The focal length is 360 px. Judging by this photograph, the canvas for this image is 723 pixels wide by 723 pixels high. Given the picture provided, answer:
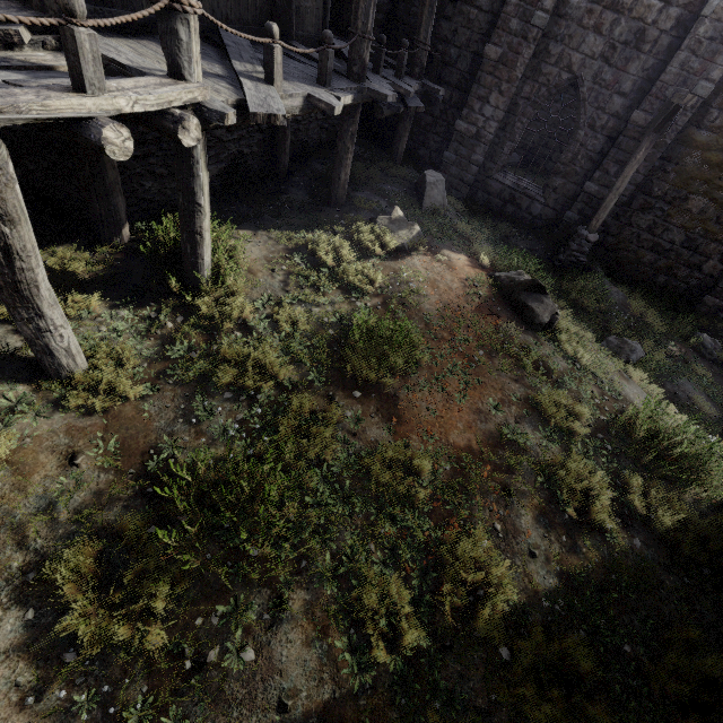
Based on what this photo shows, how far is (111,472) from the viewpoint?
414cm

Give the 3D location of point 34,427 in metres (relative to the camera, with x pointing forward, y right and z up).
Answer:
(4.16, -3.76, -0.76)

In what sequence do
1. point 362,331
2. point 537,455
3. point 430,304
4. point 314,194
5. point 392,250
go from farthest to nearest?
point 314,194
point 392,250
point 430,304
point 362,331
point 537,455

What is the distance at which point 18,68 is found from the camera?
12.9ft

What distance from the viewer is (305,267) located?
7496 millimetres

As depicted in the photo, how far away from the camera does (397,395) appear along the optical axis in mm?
5785

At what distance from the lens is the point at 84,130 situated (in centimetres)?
339

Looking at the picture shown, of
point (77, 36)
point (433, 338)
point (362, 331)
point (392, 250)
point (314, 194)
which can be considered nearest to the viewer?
point (77, 36)

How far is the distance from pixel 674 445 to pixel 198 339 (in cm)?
820

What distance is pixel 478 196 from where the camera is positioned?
1345cm

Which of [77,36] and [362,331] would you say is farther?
[362,331]

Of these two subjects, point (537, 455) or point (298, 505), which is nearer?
point (298, 505)

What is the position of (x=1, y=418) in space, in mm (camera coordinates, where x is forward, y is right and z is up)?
(4145, -4125, -654)

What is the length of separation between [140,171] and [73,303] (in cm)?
283

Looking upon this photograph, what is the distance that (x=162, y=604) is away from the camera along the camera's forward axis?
338cm

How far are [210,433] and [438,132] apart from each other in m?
13.1

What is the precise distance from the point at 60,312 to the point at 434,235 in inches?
308

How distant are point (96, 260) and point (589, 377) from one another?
911 centimetres

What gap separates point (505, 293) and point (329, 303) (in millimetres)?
4105

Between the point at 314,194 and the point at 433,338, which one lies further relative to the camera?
the point at 314,194

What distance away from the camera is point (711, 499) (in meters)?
5.55

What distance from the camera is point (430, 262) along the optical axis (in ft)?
27.4

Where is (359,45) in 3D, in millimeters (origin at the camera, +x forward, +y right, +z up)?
(7113, -33, 6213)
